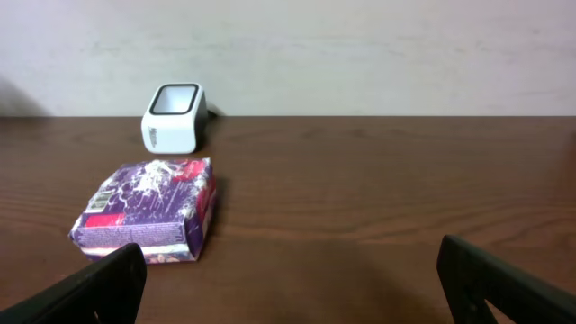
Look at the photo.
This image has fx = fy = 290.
Tell me the sideways offset of the scanner at (174, 117) relative to the end effector. Tell me briefly. -> From here, 17.7 centimeters left.
Project the fingertip-to-packet at (148, 211) vector onto the approach axis: how long is it? Tell me briefly. -> Close to 15.9 centimeters.
Relative to where the hand is now, is the packet at (148, 211) left or right? Tell me briefly. -> From what I can see, left.
How much farther forward along the gripper's axis is the scanner at (174, 117) than the fingertips? Tell me briefly. -> 37.2 centimeters or so.
